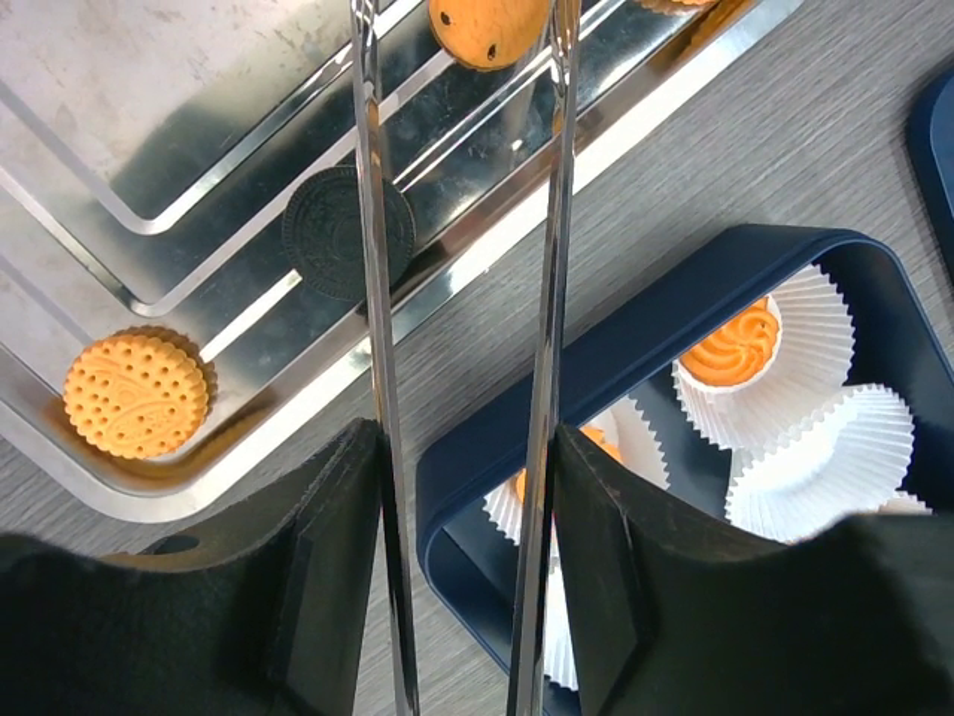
1. If someone wants the gripper to back off from the round orange cookie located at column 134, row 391, which way, right or left, should they move it in the camera's view?
right
2. If the photo were mistakenly rotated 180 degrees and then flipped top-to-bottom, which side of centre would the round orange cookie be on, right or left?
right
3. Which way does the steel baking tray located at column 164, row 130 travel if it's shoved outward, away from the photo's middle, right or left?
left
4. As a diptych made by cutting this image in two, which panel omits the part of the steel baking tray located at column 164, row 130, left or right?
right
